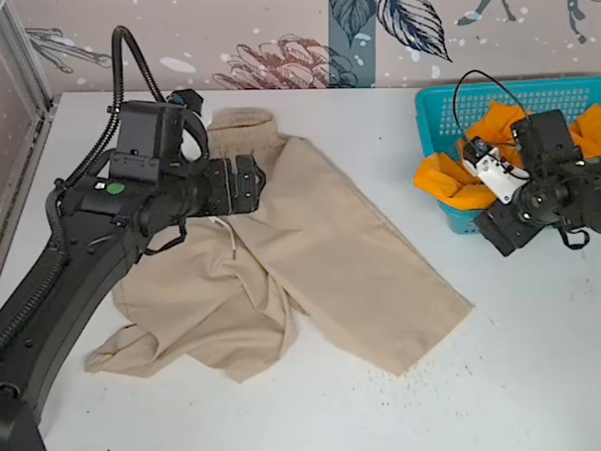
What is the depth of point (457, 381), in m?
0.889
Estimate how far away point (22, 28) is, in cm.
115.1
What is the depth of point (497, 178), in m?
0.882
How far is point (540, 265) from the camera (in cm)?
98.4
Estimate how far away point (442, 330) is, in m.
0.931
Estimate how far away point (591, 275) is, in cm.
98.5
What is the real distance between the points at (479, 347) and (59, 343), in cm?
60.9
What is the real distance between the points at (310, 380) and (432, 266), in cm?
25.2
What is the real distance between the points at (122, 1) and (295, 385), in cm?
67.6
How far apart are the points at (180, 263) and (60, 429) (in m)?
0.261
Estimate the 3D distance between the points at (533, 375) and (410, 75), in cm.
57.6
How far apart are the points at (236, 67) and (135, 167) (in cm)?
60.6
